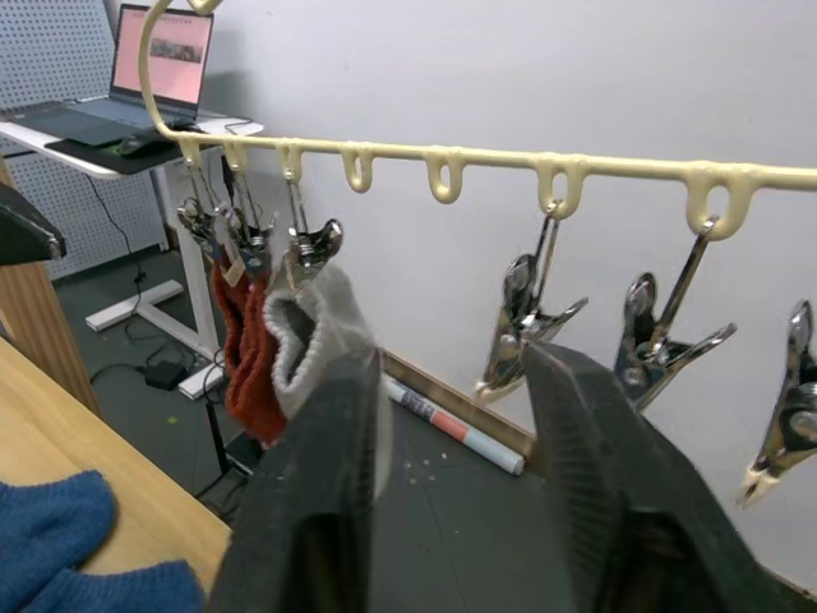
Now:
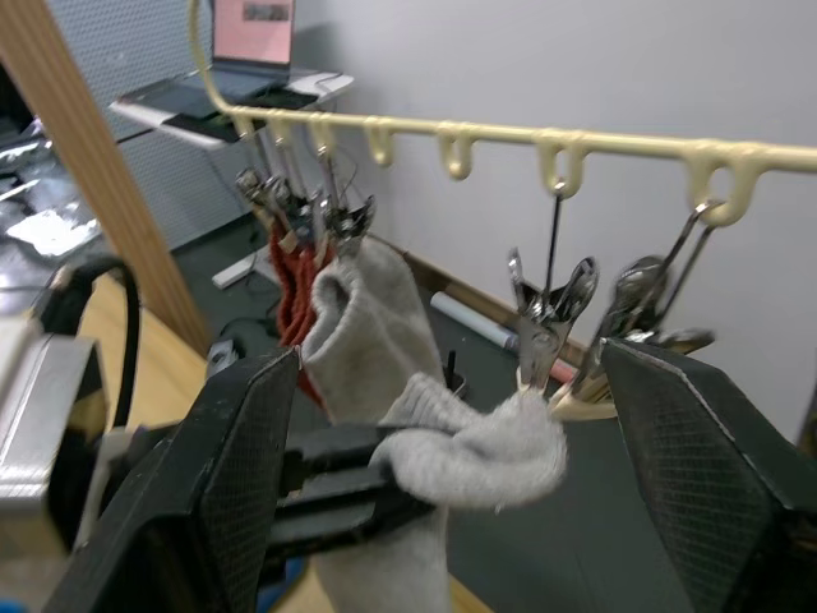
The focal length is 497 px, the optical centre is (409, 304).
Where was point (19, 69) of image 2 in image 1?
out of view
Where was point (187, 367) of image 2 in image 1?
[59, 412]
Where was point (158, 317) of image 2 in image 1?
[26, 355]
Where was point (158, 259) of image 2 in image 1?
[38, 290]
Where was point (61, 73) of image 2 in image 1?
out of view
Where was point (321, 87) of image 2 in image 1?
[231, 131]
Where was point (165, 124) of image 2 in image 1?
[48, 148]
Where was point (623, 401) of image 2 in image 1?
on the gripper
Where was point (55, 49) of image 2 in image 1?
out of view
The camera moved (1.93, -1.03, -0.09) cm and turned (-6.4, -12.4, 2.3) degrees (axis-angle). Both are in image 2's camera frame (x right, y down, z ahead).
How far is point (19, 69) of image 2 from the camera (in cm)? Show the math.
In image 1: out of view, so can't triangulate
Depth ≈ 43.7 cm
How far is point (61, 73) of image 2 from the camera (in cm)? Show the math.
In image 1: out of view, so can't triangulate
Depth ≈ 45.2 cm
